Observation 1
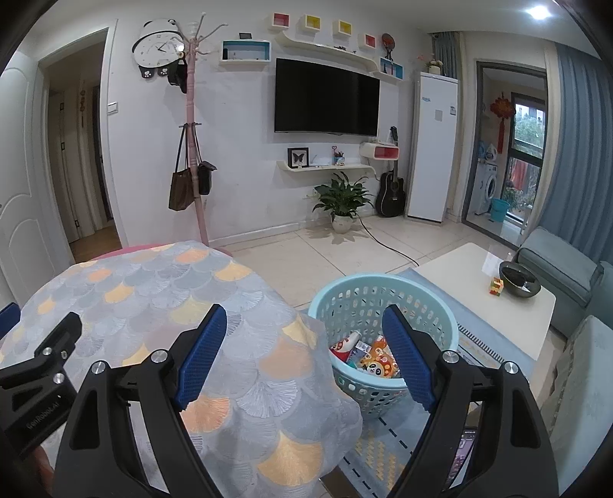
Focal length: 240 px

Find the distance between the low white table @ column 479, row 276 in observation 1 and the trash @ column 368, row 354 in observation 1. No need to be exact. 0.8 m
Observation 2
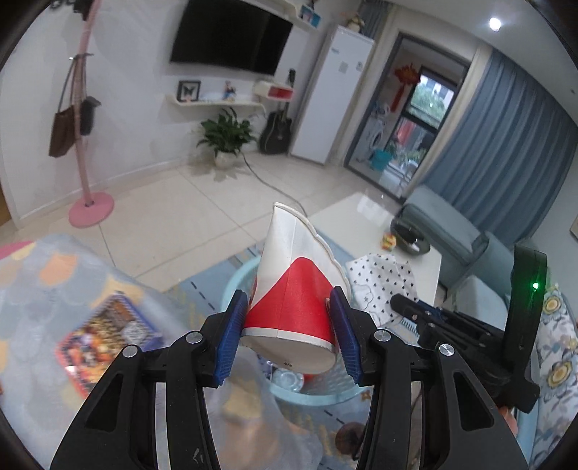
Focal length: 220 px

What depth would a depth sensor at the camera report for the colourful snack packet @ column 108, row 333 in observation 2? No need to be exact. I'd estimate 0.1 m.
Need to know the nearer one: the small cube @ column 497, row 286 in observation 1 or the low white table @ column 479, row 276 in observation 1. The small cube.
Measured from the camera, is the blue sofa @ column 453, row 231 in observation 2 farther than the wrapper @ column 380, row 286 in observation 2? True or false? true
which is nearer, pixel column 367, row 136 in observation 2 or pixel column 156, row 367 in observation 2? Should be pixel column 156, row 367 in observation 2.
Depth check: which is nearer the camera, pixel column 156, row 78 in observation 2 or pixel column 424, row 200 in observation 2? Pixel column 156, row 78 in observation 2 is nearer the lens.
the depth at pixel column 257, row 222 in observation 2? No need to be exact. 1.5 m.
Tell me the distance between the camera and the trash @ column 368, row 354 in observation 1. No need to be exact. Roughly 0.4 m.
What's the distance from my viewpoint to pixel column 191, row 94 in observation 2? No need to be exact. Roughly 1.3 m from the viewpoint.
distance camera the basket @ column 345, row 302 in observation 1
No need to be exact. 0.5 m.
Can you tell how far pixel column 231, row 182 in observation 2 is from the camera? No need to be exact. About 1.7 m.
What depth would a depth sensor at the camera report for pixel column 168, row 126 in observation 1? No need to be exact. 1.3 m, roughly.
